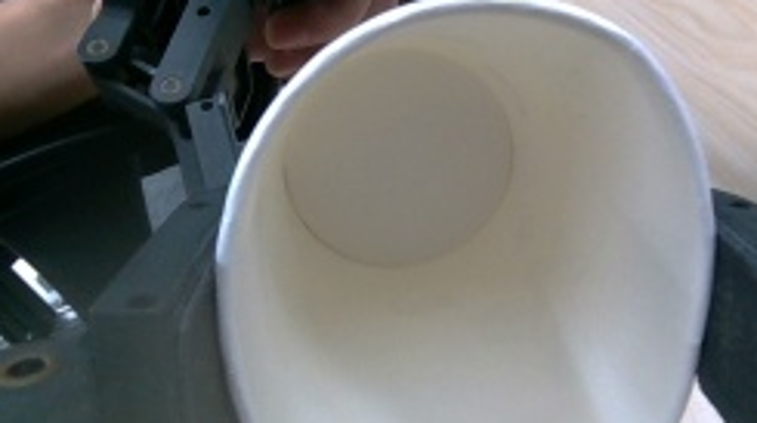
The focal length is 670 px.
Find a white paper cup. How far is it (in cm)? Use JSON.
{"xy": [465, 242], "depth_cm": 16.0}
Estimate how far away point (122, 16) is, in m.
0.169
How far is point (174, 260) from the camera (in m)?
0.078
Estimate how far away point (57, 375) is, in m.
0.064
